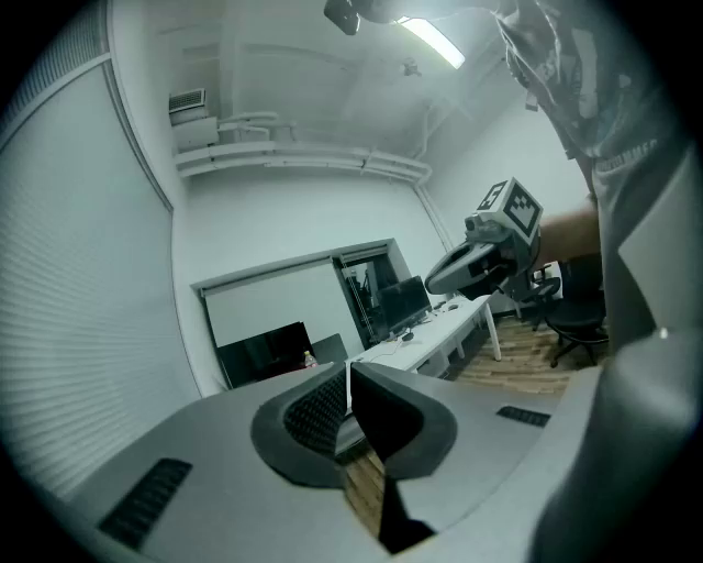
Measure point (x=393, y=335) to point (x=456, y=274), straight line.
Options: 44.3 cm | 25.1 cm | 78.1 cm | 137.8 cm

137.8 cm

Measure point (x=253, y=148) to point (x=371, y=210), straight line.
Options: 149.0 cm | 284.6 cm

149.0 cm

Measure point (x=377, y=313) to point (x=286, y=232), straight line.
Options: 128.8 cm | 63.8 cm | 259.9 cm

128.8 cm

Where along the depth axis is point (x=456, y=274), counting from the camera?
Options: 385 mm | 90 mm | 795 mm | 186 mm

186 mm

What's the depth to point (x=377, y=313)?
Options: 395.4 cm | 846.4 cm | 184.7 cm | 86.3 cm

184.7 cm

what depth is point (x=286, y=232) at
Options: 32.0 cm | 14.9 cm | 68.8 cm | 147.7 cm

147.7 cm

